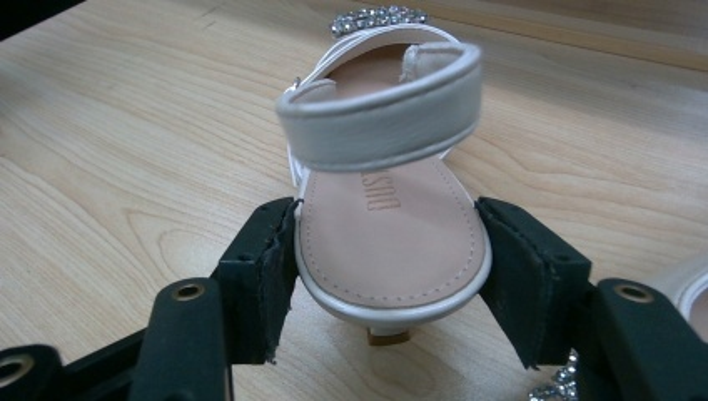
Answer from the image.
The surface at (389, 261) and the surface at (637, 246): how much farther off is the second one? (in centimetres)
Approximately 7.2 centimeters.
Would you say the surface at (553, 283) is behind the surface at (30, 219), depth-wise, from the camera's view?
no
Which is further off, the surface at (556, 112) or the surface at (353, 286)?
The surface at (556, 112) sits farther back.
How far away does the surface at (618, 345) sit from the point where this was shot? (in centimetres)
About 5.5 centimeters.
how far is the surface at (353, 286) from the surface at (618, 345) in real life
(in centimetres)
About 4.8 centimeters apart.
